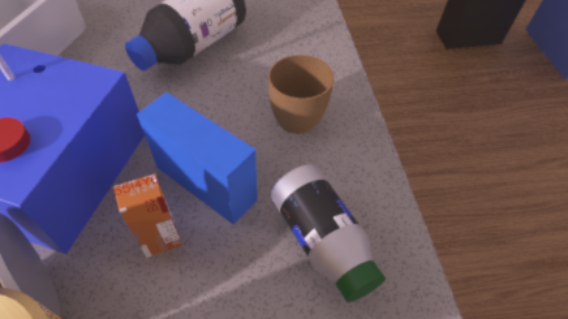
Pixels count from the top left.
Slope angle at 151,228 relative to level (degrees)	90
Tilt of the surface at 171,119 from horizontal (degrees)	0
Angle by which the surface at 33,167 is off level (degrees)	0
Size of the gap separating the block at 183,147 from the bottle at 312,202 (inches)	0.5
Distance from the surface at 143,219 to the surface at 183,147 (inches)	2.2
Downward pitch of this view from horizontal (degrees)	52
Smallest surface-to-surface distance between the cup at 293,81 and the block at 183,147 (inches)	2.5
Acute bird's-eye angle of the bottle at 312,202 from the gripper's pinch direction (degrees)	64
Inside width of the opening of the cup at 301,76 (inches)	2.0
